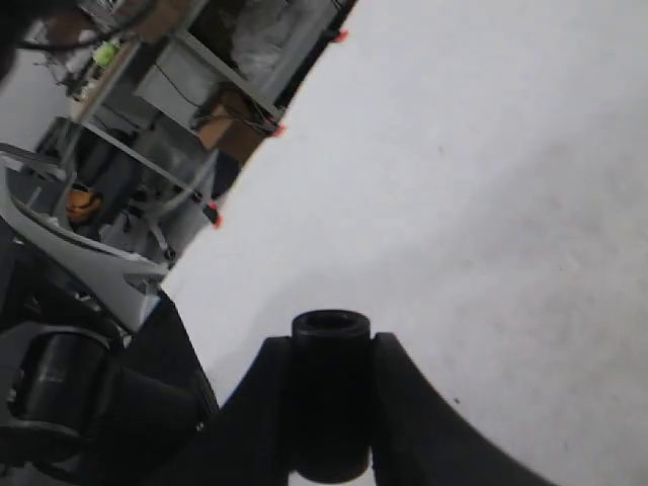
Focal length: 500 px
| depth at point (177, 164) | 264.9 cm |
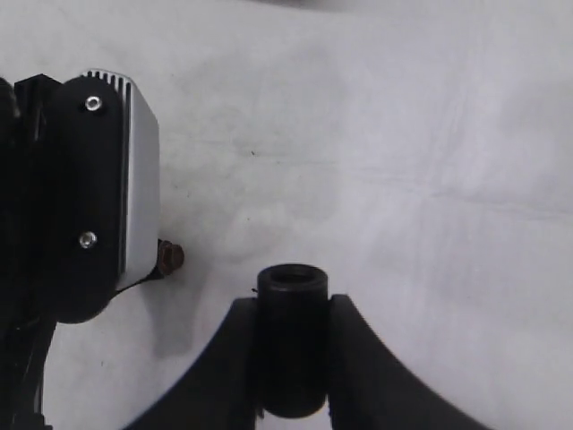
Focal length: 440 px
| depth at the black sleeve located at (292, 349) | 10.3 cm |
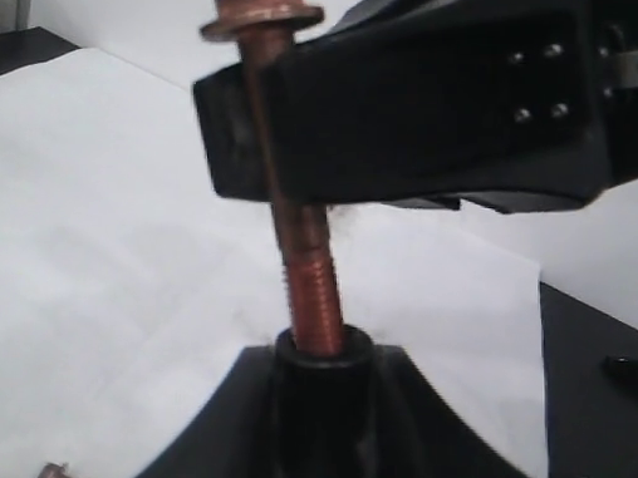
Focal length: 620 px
| depth at point (148, 21) | 67.4 cm |
